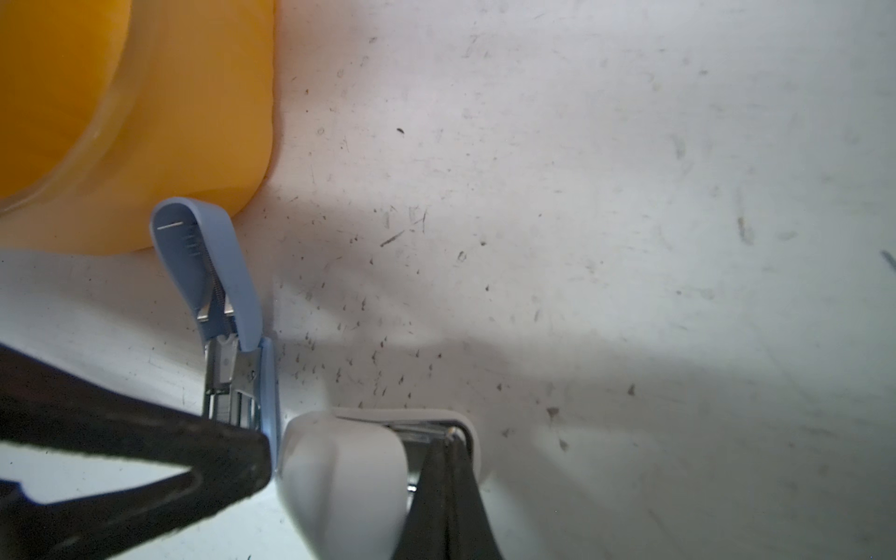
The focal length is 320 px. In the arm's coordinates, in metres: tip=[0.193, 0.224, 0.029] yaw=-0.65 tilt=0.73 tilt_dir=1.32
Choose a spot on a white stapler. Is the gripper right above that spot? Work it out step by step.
White stapler: at (339, 465)
Spot straight below the gripper: (443, 454)
Gap right in the image: about -0.012 m
Gap up in the image: about 0.006 m (as if seen from straight overhead; perspective puts the point's pixel below the landing spot)
Image right, in the arm's axes = (cos(yaw), sin(yaw)) = (cos(-0.65), sin(-0.65)) = (0.796, -0.605)
Image up, in the arm's axes = (-sin(yaw), cos(yaw)) = (0.605, 0.796)
Move = gap right * image right + gap up * image up = -0.012 * (0.796, -0.605) + 0.006 * (0.605, 0.796) = (-0.006, 0.012) m
Target = tip + move = (0.193, 0.224) + (-0.006, 0.012) = (0.187, 0.236) m
Length of the move = sqrt((-0.006)^2 + 0.012^2) = 0.013 m
Lined up (within 0.02 m)? 0.013 < 0.02, so yes
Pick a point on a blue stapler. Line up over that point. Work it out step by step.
Blue stapler: at (194, 252)
Spot straight below the gripper: (443, 454)
Gap right in the image: about -0.102 m
Gap up in the image: about 0.065 m
Image right, in the arm's axes = (cos(yaw), sin(yaw)) = (cos(-0.65), sin(-0.65)) = (0.796, -0.605)
Image up, in the arm's axes = (-sin(yaw), cos(yaw)) = (0.605, 0.796)
Move = gap right * image right + gap up * image up = -0.102 * (0.796, -0.605) + 0.065 * (0.605, 0.796) = (-0.042, 0.113) m
Target = tip + move = (0.193, 0.224) + (-0.042, 0.113) = (0.151, 0.337) m
Length of the move = sqrt((-0.042)^2 + 0.113^2) = 0.121 m
Lined up already (within 0.02 m)? 0.121 >= 0.02, so no
